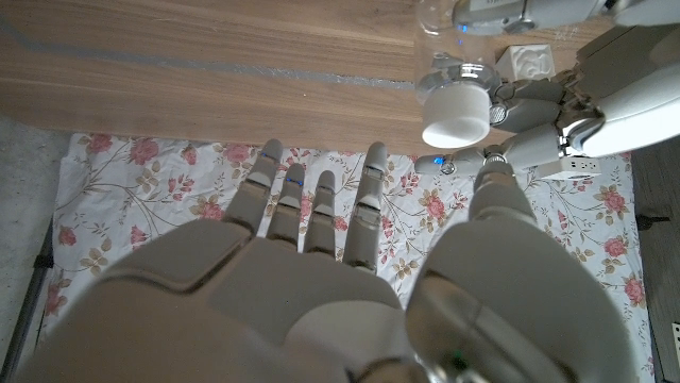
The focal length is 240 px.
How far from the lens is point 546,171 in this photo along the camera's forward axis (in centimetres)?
71.1

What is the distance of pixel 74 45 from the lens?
0.31 meters

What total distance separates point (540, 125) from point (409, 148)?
0.47 metres

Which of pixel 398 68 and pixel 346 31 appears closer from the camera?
pixel 346 31

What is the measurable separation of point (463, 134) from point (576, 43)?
334mm

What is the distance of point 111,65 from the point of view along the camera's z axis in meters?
0.34

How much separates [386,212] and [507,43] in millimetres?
401

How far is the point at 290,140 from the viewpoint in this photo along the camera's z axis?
1.863 feet

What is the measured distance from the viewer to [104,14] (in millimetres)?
273

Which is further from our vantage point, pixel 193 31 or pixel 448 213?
pixel 448 213

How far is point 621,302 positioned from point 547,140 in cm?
92.8

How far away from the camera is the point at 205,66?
348 mm

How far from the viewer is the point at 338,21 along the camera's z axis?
0.28m

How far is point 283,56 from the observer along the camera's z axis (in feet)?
1.09

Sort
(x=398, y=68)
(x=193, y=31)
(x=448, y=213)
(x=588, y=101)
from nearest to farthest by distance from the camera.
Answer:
(x=588, y=101), (x=193, y=31), (x=398, y=68), (x=448, y=213)

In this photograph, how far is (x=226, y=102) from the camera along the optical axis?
428 millimetres

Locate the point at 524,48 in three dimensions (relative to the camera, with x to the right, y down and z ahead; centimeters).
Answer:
(24.2, -18.8, 31.8)

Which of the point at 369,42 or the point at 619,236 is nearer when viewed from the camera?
the point at 369,42

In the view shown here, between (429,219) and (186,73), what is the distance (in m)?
0.60

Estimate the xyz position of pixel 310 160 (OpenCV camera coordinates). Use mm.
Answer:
(-87, -96, 617)

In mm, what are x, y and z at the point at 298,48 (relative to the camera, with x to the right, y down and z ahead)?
(-62, -190, 320)

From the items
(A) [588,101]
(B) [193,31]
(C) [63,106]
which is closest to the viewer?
(A) [588,101]

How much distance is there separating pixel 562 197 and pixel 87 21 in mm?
1091
